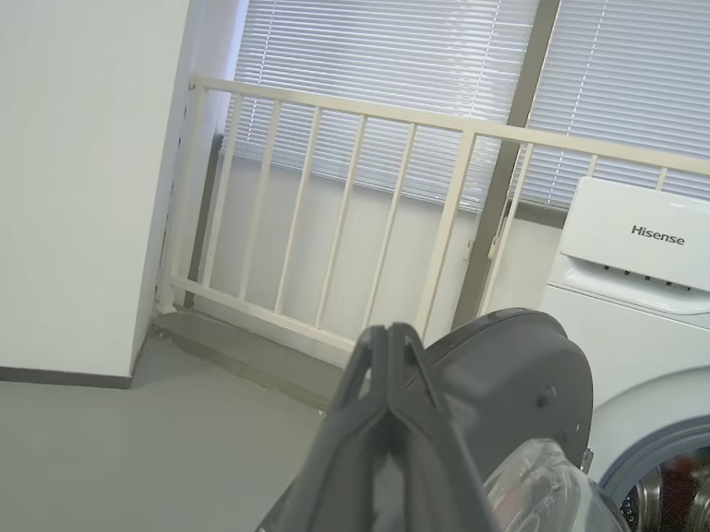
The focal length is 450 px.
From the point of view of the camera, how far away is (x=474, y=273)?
4.067 feet

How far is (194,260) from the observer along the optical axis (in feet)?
5.283

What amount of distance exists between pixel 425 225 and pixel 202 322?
886 mm

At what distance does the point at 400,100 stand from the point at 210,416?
3.399 feet

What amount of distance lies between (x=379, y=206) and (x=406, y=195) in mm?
88

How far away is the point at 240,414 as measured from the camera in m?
1.278

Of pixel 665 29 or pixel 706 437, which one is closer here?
pixel 706 437

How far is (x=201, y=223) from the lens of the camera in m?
1.605

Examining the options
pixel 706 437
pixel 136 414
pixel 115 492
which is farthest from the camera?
pixel 136 414

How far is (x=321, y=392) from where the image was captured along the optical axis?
52.80 inches

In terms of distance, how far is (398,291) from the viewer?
130.5cm

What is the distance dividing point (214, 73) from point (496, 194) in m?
0.951

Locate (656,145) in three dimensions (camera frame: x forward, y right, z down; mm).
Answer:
(1052, 761, -305)

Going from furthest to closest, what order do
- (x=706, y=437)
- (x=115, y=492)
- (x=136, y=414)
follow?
(x=136, y=414) > (x=115, y=492) > (x=706, y=437)

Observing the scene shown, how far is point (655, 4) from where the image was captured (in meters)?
1.033

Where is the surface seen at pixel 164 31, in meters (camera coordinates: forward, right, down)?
(1.133, -0.468, -0.579)

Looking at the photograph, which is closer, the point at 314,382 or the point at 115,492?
the point at 115,492

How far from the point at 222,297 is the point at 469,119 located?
3.217 ft

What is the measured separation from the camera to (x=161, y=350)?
1554mm

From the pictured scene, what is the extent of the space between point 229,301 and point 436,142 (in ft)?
2.800

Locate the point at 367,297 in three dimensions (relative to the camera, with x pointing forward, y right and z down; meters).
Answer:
(1.341, 0.040, 0.095)

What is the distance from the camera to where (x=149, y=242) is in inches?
49.13

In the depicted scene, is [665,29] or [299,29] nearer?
[665,29]
